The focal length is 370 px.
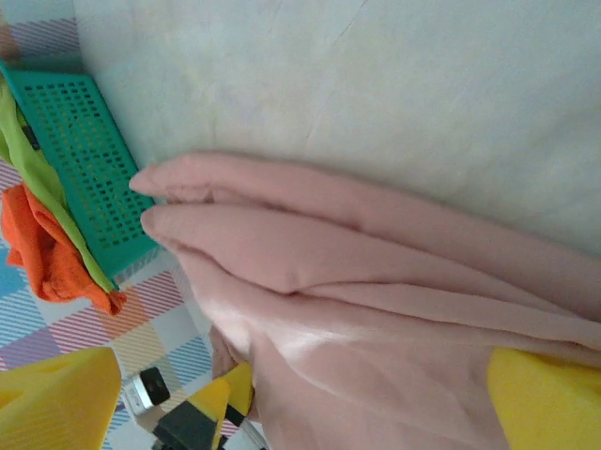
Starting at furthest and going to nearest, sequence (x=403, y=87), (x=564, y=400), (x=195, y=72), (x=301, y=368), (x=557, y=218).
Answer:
(x=195, y=72), (x=301, y=368), (x=403, y=87), (x=557, y=218), (x=564, y=400)

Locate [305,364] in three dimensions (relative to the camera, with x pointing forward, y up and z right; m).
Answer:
(0.184, -0.069, 0.005)

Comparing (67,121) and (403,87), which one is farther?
(67,121)

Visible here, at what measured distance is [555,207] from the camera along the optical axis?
8.7 cm

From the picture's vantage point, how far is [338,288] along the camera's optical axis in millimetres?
142

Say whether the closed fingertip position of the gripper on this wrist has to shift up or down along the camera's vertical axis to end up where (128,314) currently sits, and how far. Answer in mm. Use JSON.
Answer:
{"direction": "down", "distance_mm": 159}

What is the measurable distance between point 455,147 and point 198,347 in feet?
2.854

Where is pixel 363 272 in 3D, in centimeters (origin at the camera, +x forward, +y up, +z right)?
(13.4, -1.7, 2.5)

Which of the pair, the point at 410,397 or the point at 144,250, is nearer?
the point at 410,397

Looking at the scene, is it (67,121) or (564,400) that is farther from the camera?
(67,121)

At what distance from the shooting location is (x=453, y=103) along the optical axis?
0.098m

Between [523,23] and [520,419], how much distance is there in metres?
0.086

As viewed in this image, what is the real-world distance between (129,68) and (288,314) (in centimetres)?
32.3

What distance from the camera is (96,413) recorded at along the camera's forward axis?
85 mm

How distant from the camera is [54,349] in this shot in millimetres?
738

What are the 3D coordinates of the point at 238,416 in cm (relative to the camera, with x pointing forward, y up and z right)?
(44.0, -22.9, -7.0)

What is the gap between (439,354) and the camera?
0.408 feet

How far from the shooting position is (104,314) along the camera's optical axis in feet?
2.571

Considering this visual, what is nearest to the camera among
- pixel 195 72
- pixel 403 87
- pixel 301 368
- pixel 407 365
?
pixel 403 87

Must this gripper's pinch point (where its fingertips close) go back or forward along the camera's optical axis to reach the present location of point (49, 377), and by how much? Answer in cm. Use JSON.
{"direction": "back", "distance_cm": 1.9}

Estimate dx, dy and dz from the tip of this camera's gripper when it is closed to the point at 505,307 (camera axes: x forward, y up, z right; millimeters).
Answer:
(2, 14, 53)

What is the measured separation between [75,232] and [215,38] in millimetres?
367

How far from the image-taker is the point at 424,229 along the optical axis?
11.8cm

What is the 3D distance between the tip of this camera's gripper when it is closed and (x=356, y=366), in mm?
78

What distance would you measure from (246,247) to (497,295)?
0.120 m

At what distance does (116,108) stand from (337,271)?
1.586 feet

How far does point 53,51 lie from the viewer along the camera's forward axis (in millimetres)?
531
